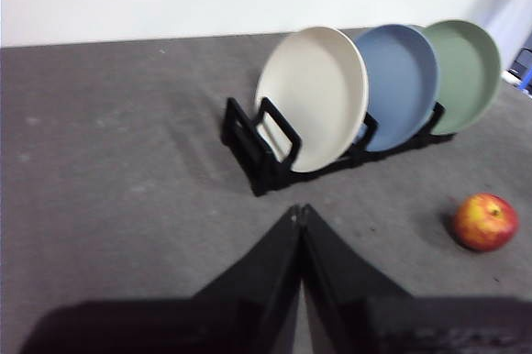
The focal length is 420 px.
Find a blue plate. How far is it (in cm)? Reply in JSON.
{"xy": [398, 55], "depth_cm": 64.5}
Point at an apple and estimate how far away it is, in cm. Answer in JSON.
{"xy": [483, 221], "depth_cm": 52.5}
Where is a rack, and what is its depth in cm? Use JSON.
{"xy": [270, 174], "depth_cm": 55.2}
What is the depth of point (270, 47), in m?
0.881
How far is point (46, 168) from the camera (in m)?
0.505
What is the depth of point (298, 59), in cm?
60.8
